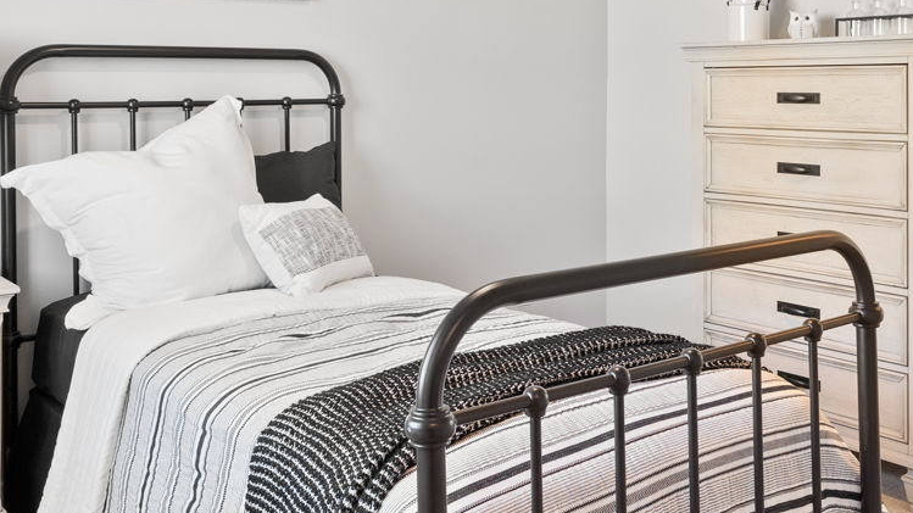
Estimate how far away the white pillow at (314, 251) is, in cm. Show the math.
Opposite edges: (256, 260), (354, 229)
True span ≈ 27.9 cm
Span in the image = √((354 − 256)² + (260 − 229)²) = 103 px
Focal length ≈ 1140 px
Depth = focal length × true span / span in the image = 1140 × 27.9 / 103 = 308.8 cm
